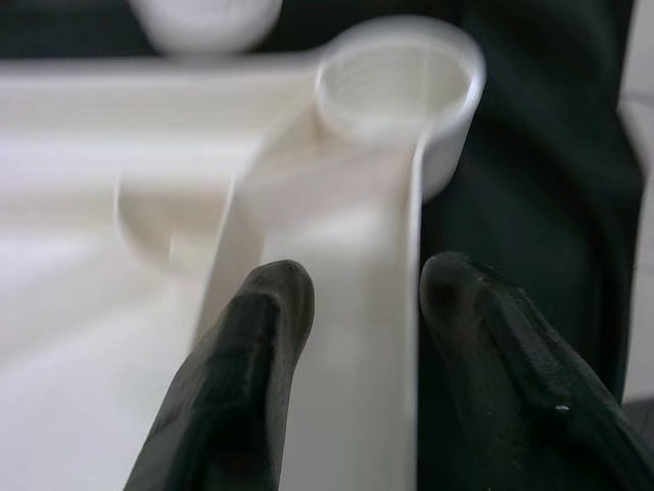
### Say the depth of point (457, 297). (in cm)
Point (457, 297) sits about 8.1 centimeters away.

### Say the depth of point (274, 233). (in cm)
Point (274, 233) sits about 15.3 centimeters away.

### Say the depth of point (435, 262). (in cm)
Point (435, 262) sits about 9.5 centimeters away.

### Say the depth of point (481, 465). (in cm)
Point (481, 465) sits about 6.7 centimeters away.

### Say the depth of point (439, 296). (in cm)
Point (439, 296) sits about 8.7 centimeters away.

### Say the depth of point (257, 289). (in cm)
Point (257, 289) sits about 7.8 centimeters away.

### Looking at this photo, what's the depth of point (518, 366) (cm)?
Close to 6.1 centimeters.

